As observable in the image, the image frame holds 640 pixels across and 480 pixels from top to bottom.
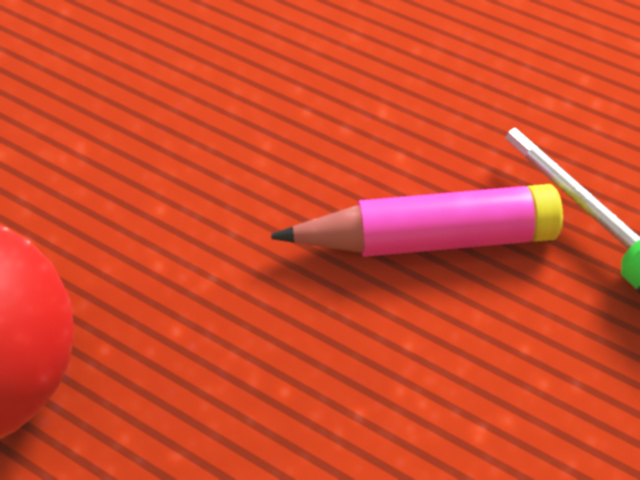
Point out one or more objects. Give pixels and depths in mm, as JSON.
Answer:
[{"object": "marker", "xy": [436, 222], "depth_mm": 260}]

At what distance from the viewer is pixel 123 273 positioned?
271 mm

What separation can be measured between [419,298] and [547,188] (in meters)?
0.053

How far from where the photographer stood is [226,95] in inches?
12.23

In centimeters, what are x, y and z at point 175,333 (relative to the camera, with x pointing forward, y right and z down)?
(25.9, -4.5, 2.9)

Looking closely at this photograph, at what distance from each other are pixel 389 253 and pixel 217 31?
0.123 m

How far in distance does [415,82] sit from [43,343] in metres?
0.168

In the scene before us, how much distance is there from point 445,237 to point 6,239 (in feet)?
0.421

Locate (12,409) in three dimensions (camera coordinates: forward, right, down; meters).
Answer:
(0.214, -0.078, 0.043)

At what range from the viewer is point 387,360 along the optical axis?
25.4 centimetres

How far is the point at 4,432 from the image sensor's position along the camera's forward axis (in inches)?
8.66

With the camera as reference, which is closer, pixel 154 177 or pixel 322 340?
pixel 322 340

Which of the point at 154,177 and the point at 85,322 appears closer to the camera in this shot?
the point at 85,322

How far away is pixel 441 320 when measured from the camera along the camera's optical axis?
0.855 ft

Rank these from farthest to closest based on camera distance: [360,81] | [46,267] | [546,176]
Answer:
[360,81] → [546,176] → [46,267]

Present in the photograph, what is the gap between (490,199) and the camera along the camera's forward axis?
0.863ft

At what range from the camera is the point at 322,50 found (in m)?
0.322

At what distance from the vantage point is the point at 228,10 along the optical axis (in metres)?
0.334
